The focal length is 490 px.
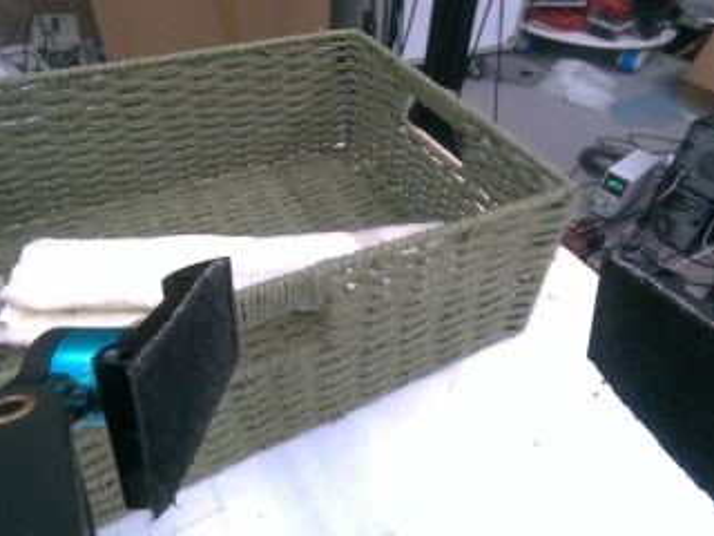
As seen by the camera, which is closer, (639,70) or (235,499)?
(235,499)

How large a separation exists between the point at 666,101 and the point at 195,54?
2.458 meters

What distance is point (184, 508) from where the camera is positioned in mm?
249

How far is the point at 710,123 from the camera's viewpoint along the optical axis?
1.229 meters

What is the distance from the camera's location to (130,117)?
370 mm

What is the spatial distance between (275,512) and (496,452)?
0.127 metres

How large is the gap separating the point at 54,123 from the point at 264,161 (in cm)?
16.7

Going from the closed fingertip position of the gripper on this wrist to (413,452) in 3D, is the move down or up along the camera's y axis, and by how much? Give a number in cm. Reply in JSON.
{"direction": "down", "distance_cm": 9.8}

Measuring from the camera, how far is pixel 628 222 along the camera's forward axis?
145.7 cm

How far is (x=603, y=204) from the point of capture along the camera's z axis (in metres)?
1.458

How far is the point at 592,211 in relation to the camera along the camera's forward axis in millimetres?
1498

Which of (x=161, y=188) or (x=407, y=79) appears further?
(x=161, y=188)

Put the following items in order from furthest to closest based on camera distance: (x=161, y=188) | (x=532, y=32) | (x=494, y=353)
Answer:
(x=532, y=32) → (x=161, y=188) → (x=494, y=353)

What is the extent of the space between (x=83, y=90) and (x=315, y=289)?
0.261 meters

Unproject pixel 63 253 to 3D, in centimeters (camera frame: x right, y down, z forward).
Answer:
(-19.4, -1.0, 32.1)

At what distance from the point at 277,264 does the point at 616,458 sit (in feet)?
0.790

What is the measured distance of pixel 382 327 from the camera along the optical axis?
252 mm

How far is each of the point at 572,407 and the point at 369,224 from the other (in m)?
0.204

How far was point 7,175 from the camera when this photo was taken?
354 millimetres

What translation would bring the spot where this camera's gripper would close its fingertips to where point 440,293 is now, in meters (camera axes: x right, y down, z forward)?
(0.034, 0.007, 0.145)

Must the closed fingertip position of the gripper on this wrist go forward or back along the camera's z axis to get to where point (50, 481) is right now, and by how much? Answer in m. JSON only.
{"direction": "back", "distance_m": 0.063}

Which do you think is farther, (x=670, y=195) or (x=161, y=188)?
(x=670, y=195)

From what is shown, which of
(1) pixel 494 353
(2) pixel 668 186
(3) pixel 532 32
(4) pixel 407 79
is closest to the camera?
(1) pixel 494 353

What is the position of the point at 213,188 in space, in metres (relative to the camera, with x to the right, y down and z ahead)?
(-0.127, -0.070, 0.431)

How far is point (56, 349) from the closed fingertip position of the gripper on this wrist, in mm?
68

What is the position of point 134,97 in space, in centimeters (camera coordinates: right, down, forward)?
(-16.5, -12.7, 36.0)

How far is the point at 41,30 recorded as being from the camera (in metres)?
1.742
